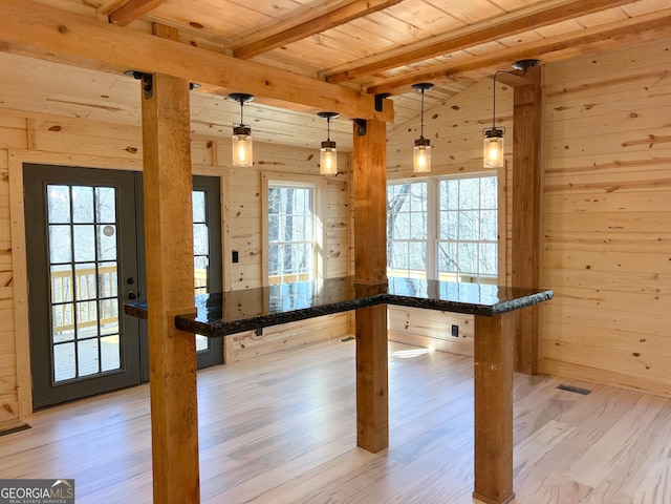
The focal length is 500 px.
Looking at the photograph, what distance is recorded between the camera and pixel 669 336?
396 cm

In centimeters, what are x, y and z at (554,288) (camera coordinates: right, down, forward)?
(202, 33, 459)

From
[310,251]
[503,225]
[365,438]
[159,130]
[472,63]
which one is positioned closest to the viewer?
[159,130]

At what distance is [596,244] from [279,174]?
3.17 meters

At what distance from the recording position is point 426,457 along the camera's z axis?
303 cm

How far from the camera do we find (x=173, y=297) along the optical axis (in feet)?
6.95

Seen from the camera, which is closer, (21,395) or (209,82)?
(209,82)

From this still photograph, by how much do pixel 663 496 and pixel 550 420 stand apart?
100 cm

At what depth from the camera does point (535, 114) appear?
4.48m

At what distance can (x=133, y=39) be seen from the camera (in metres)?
2.01

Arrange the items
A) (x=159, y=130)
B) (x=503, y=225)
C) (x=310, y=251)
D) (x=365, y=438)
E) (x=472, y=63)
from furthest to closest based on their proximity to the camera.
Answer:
(x=310, y=251) > (x=503, y=225) > (x=365, y=438) > (x=472, y=63) > (x=159, y=130)

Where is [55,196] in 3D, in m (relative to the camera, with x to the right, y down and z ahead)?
(-2.20, -0.43, 3.90)

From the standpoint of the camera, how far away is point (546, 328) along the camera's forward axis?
4.64 metres

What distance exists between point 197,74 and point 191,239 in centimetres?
74

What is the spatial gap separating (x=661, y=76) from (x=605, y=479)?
3.09 meters

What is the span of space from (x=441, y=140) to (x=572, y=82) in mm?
1359

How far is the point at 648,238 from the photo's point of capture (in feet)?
13.3

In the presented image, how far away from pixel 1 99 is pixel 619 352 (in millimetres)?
5146

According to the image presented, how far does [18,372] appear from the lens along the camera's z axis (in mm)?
3693

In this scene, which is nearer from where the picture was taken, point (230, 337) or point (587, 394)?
point (587, 394)

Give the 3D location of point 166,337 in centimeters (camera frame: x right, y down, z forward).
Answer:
(-71, 36, 210)

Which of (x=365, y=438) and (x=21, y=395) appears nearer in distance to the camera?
(x=365, y=438)

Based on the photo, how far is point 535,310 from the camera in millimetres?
4562
